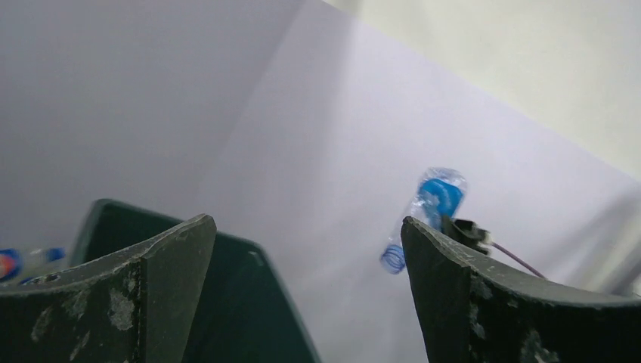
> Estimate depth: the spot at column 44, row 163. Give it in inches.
24.3
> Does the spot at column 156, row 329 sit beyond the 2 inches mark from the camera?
Yes
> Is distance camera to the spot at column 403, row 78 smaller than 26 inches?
No
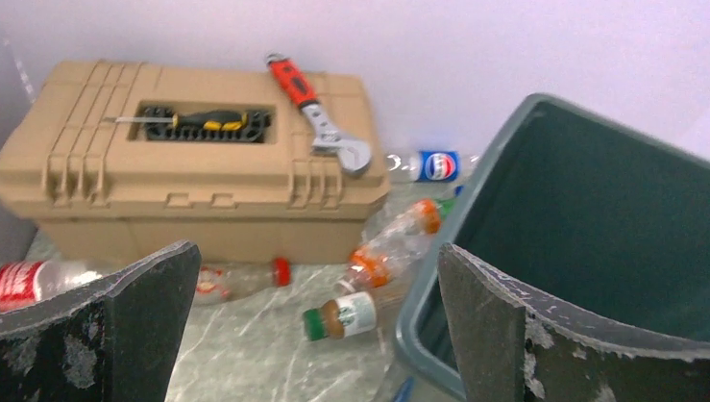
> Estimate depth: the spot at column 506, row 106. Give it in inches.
29.7
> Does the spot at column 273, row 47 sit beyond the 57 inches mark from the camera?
No
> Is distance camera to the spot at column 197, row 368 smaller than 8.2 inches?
No
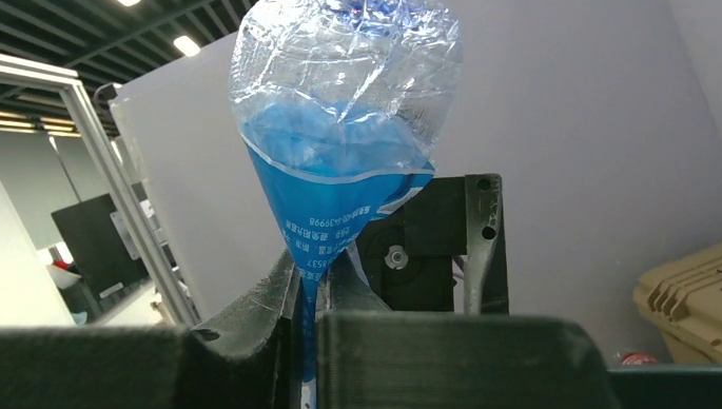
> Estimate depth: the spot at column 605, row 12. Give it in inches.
31.7
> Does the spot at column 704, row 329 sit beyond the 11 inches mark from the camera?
Yes
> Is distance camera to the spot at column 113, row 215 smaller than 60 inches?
Yes
